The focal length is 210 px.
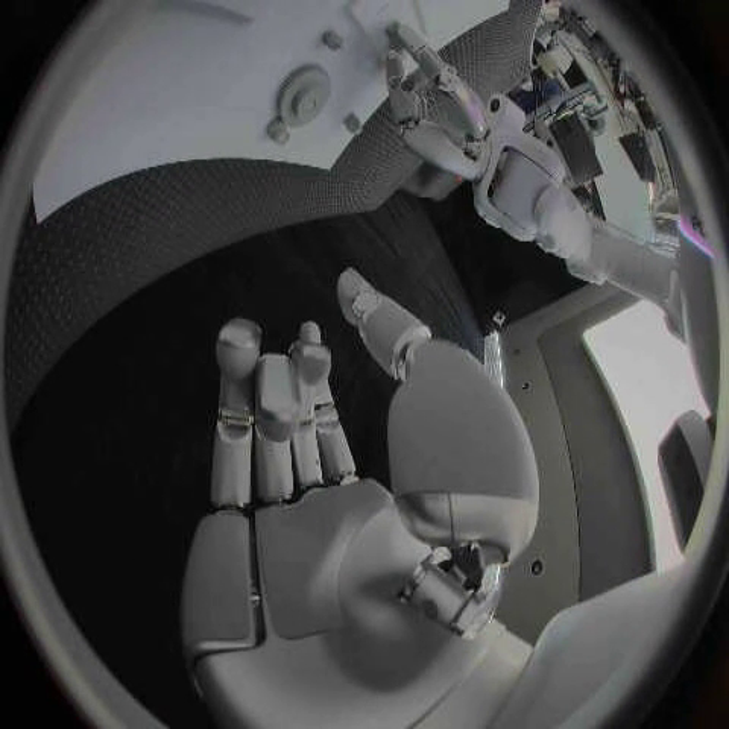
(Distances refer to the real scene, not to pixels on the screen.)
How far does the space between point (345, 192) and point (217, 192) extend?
33.5 centimetres

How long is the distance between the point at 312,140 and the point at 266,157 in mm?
70

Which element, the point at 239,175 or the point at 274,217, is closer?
the point at 239,175

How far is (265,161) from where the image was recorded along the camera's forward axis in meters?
0.192

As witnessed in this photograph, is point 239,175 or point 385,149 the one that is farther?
point 385,149

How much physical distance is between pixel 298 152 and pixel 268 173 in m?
0.047

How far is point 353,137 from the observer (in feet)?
0.850

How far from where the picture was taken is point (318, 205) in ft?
1.310

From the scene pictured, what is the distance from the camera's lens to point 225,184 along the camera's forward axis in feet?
0.571

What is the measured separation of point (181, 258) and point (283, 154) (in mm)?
175

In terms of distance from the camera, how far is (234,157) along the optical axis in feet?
0.490

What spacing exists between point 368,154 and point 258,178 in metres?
0.247

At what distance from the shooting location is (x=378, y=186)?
0.530 meters

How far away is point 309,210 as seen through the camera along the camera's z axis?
1.275 feet

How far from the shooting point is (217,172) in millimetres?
152

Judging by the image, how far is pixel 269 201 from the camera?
267mm

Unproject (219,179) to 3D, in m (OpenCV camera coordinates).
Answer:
(-0.155, -0.164, 0.162)

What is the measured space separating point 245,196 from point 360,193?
375 millimetres

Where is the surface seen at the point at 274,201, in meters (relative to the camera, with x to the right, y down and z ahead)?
(-0.136, -0.210, 0.275)

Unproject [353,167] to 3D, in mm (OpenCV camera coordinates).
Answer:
(-11, -324, 351)
